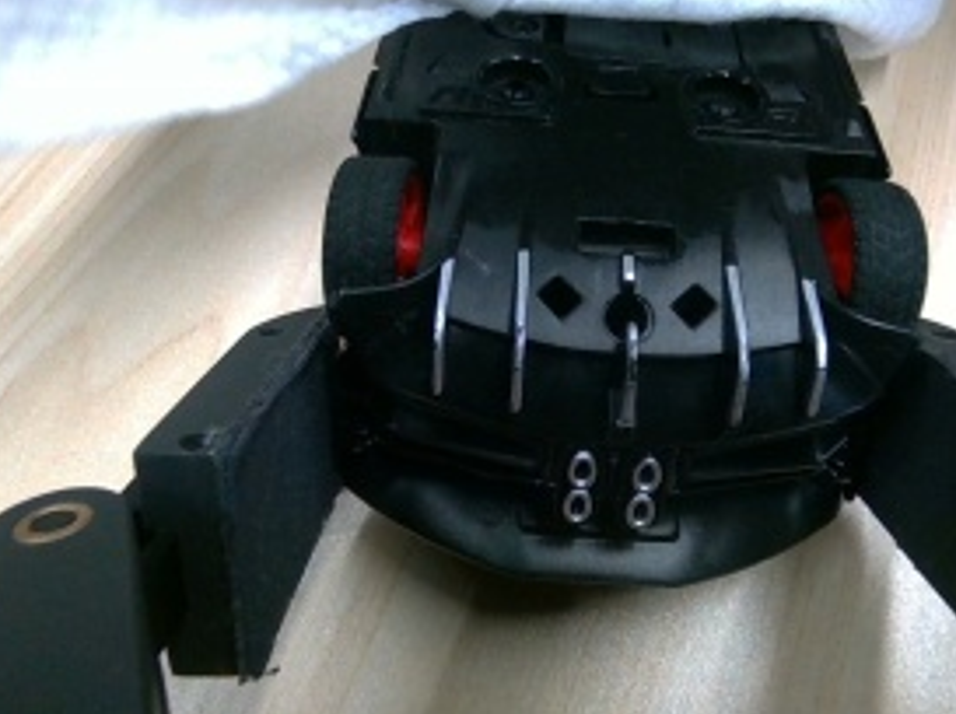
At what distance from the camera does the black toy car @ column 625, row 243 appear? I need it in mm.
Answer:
Approximately 77 millimeters.
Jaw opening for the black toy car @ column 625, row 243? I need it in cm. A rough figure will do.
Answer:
I'd estimate 6 centimeters.
